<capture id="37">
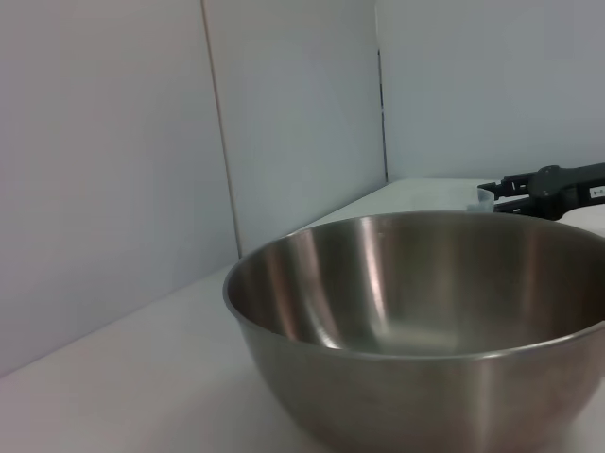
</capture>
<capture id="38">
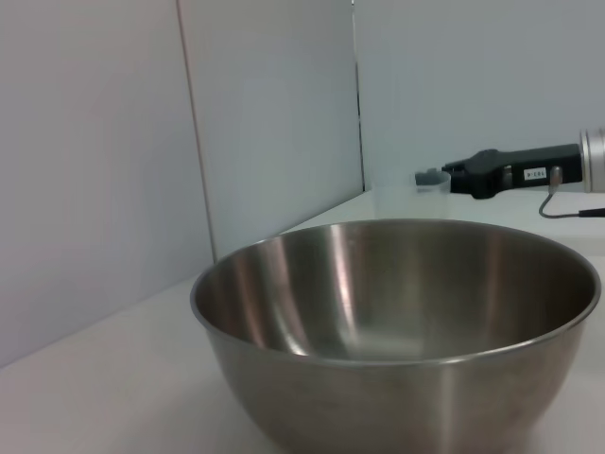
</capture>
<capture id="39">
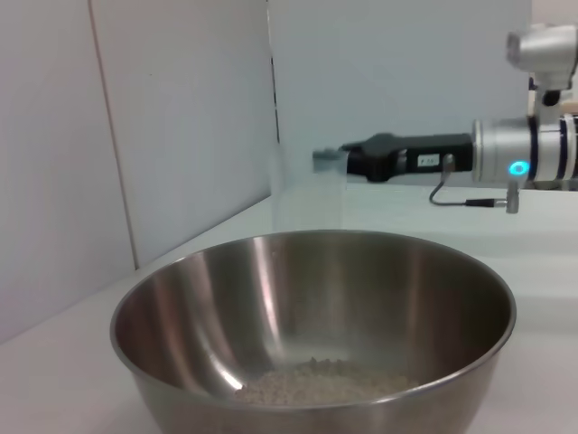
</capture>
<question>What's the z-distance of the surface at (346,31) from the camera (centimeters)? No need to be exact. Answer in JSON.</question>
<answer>{"result_cm": 83}</answer>
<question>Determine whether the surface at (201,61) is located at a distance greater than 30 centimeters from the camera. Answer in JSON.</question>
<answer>{"result": true}</answer>
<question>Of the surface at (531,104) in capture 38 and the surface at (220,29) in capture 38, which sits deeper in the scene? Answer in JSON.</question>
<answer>{"result": "surface at (531,104) in capture 38"}</answer>
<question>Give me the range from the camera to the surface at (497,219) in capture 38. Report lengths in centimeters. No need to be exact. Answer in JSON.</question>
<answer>{"result_cm": 71}</answer>
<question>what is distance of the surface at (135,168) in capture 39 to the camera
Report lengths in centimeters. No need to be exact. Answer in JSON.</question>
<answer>{"result_cm": 61}</answer>
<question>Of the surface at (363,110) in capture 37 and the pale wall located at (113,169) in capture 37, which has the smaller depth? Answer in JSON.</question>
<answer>{"result": "pale wall located at (113,169) in capture 37"}</answer>
